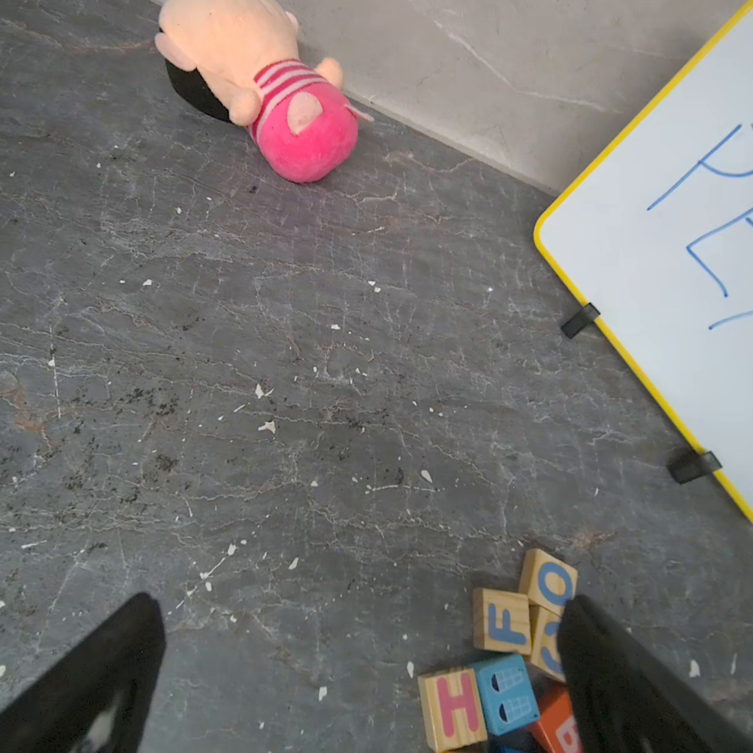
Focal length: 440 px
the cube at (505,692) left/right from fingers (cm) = right by 7.4
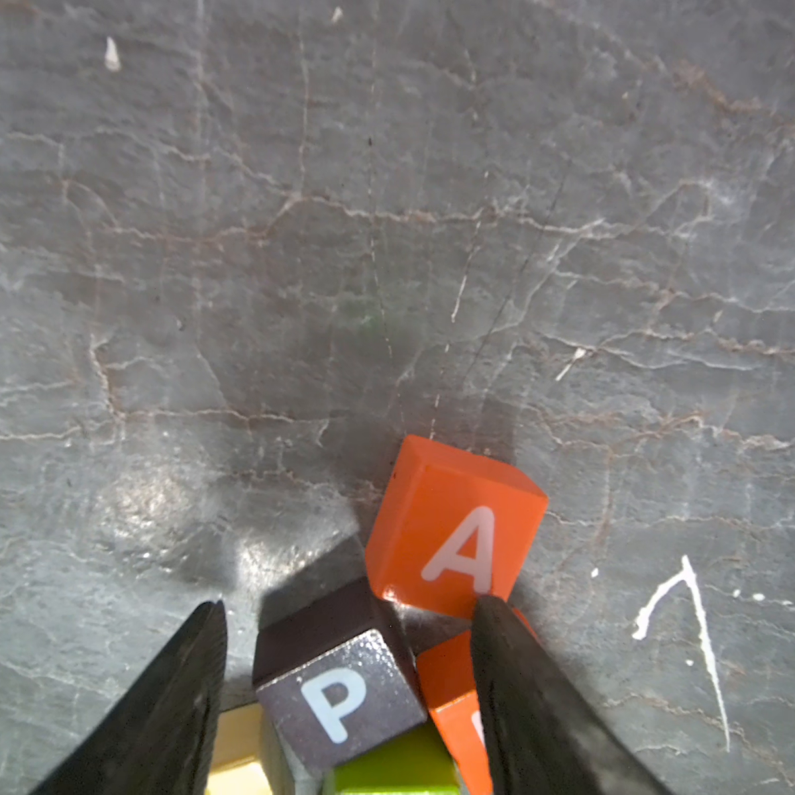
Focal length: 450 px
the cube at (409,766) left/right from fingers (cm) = right by 1.4
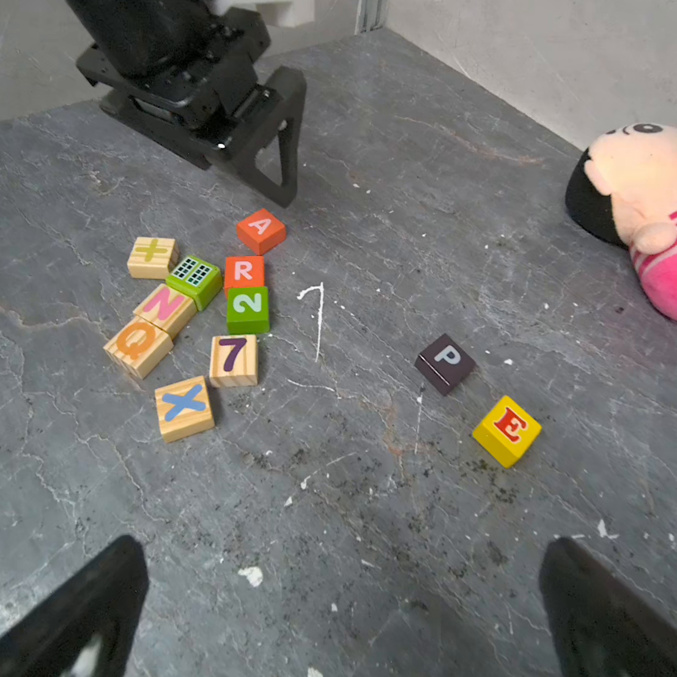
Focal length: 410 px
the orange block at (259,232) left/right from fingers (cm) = left by 7.7
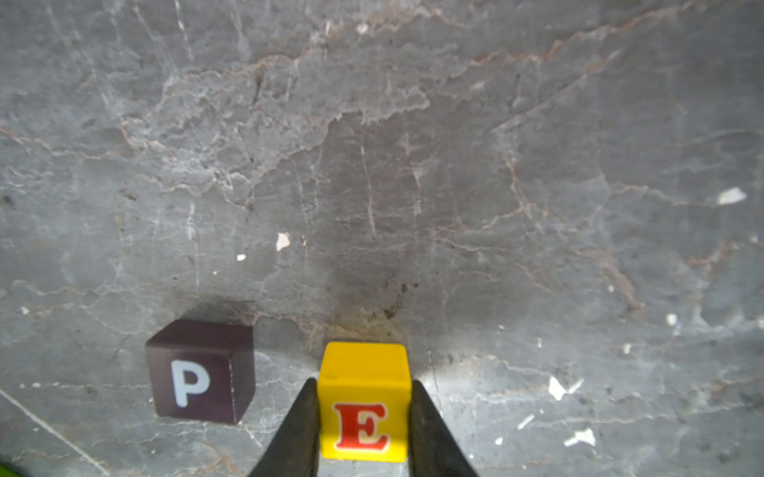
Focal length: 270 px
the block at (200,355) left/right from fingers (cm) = left by 5.6
